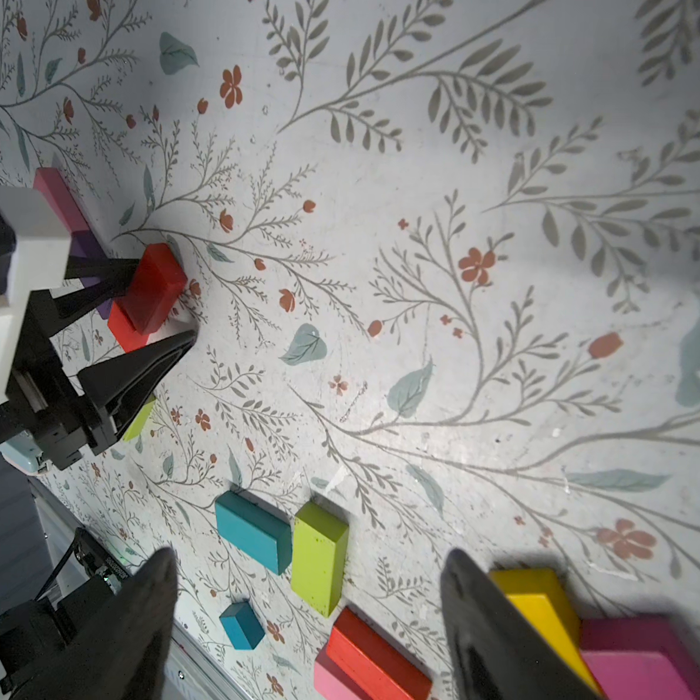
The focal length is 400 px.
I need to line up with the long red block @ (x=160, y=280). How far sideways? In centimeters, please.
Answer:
Left 10 centimeters
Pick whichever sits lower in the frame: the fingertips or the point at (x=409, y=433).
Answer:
The fingertips
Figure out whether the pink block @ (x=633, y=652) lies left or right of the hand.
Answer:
Right
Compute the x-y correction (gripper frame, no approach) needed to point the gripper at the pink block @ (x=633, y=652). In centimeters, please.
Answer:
Right 11 centimeters and down 6 centimeters
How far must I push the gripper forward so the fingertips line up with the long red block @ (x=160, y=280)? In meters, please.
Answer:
~0.18 meters
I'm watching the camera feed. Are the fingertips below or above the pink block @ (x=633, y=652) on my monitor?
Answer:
Above
